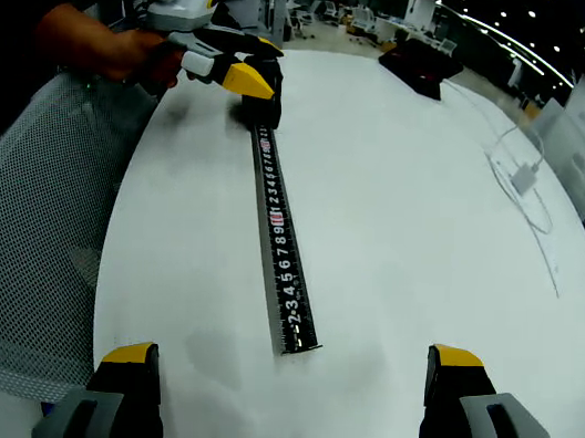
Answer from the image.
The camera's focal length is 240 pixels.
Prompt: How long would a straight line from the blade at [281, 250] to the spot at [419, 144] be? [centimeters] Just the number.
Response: 24.0

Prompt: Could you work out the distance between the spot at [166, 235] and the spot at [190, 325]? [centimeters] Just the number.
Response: 8.1

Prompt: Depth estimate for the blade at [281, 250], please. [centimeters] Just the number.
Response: 17.0

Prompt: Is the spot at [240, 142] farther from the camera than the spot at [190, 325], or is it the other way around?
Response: spot at [240, 142]

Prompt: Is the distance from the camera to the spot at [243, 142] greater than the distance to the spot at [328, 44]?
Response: No

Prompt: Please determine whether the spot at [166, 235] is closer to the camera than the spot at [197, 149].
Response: Yes

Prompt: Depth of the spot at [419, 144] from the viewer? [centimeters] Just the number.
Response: 27.2

